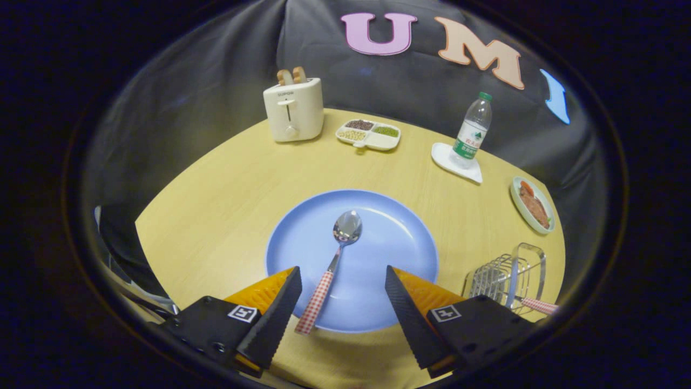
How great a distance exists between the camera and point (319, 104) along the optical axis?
0.392 m

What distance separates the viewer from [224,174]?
335 mm

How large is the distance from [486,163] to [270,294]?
0.587 meters

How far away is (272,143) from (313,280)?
0.394 m

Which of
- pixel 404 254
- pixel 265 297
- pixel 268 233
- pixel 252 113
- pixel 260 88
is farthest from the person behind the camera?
pixel 252 113

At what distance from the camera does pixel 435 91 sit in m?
0.437

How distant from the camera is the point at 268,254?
6.98 inches

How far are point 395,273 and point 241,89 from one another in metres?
0.940

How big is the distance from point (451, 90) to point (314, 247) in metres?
0.660

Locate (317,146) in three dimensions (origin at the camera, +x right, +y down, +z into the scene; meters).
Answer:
(-0.075, -0.149, 0.397)

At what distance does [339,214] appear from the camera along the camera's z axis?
252mm

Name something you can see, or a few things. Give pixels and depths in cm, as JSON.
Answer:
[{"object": "spoon", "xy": [331, 270], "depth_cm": 18.0}]

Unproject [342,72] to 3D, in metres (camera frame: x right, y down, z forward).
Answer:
(-0.027, -0.577, 0.511)

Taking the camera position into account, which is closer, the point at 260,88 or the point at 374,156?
the point at 374,156

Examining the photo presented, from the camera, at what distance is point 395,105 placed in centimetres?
55.2

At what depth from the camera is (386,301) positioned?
6.51 inches

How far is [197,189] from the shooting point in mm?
302

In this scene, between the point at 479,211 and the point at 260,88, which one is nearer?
the point at 479,211
